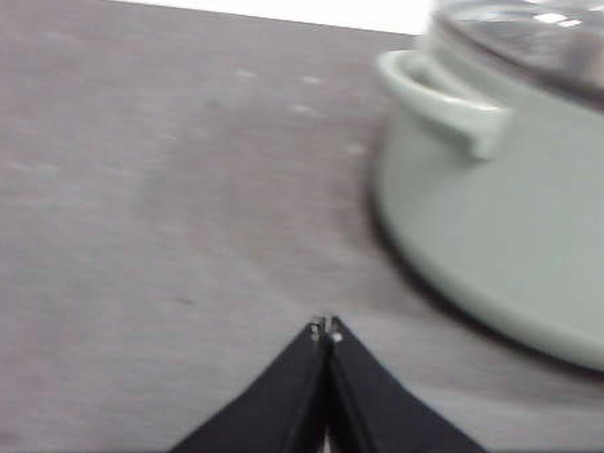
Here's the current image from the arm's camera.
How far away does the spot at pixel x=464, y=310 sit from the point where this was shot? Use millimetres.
It's roughly 328 millimetres from the lens.
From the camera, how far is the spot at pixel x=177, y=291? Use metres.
Around 0.313 metres.
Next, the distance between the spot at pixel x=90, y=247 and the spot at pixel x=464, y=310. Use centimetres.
Roughly 20.5 centimetres.
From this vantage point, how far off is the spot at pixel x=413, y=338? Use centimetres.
Somewhere near 30.5 centimetres.
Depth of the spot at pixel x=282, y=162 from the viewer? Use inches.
Around 17.3 inches.
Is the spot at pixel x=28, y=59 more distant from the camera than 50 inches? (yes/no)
No
